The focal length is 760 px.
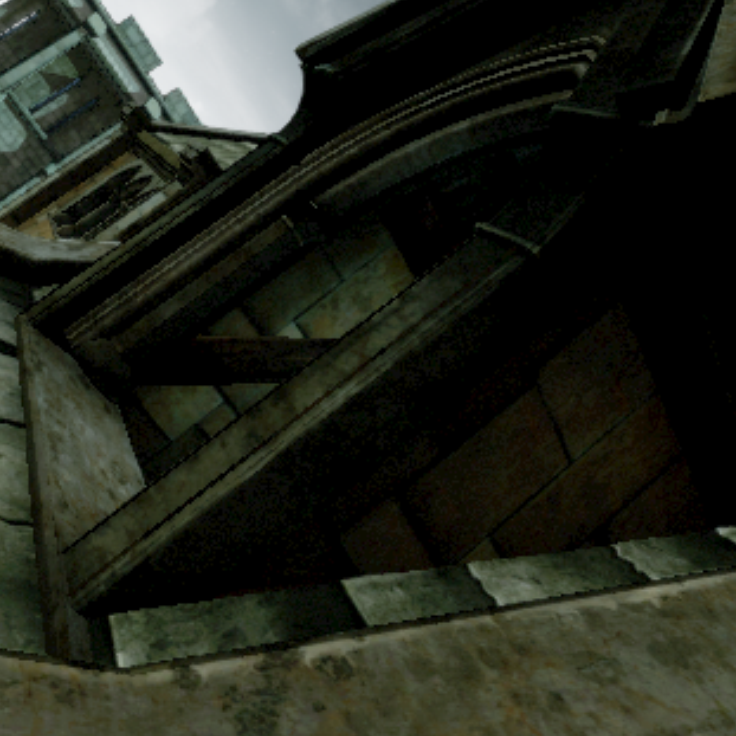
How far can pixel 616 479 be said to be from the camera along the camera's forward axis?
333 cm

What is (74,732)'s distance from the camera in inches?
68.7

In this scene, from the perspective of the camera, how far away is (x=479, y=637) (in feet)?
7.93

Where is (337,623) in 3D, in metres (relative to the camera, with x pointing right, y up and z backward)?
(-0.12, -0.79, -2.61)

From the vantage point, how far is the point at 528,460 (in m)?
3.06

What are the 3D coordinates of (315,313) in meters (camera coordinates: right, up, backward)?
(-0.37, 0.40, -5.04)

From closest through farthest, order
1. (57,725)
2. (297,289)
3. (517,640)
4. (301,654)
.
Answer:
1. (57,725)
2. (301,654)
3. (517,640)
4. (297,289)

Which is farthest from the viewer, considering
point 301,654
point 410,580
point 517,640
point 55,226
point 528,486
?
point 55,226

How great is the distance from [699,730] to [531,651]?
45 cm

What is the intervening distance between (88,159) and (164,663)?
12.9 m

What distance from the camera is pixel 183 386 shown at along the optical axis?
192 inches

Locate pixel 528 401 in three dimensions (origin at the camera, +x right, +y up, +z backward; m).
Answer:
(0.58, -0.09, -2.93)

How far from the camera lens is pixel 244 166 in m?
4.44

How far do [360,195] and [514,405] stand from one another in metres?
2.02

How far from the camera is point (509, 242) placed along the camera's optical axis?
2.63 meters

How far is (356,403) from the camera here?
2.50 metres

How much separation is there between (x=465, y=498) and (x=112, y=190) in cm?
1154

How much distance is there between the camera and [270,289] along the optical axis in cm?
481

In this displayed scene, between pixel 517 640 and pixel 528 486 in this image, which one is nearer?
pixel 517 640

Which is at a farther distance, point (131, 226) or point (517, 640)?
point (131, 226)

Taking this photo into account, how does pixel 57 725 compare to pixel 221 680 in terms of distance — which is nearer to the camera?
pixel 57 725

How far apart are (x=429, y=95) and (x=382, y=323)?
2.27 meters

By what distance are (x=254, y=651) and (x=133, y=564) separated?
490 millimetres
